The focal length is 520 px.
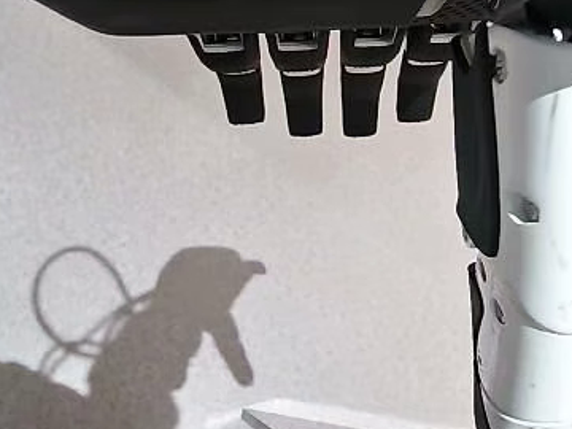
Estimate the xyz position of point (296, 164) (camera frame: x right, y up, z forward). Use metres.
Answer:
(0.014, 0.070, 0.711)

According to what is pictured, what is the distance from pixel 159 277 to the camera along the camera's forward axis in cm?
60.5

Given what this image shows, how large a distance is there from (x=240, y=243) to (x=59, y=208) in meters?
0.205

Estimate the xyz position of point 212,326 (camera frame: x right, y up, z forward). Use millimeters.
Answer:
(-82, -125, 605)

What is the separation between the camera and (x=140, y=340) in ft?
1.894

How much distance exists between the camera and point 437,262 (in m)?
0.728

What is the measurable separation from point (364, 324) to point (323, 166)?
222 mm

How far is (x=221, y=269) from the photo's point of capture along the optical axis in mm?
630

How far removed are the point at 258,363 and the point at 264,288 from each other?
0.085 metres

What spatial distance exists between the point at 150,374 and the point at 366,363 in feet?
0.827

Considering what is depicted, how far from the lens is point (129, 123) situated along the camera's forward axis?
2.148 feet

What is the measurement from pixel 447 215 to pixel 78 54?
1.821ft

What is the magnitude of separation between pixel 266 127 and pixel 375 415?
39.3 centimetres

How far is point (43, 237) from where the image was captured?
1.907 feet

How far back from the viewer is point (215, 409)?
57.9 cm

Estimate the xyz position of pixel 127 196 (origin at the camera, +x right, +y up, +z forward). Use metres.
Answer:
(-0.184, 0.023, 0.624)

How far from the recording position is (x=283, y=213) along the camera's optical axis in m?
0.680

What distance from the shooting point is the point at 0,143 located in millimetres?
599
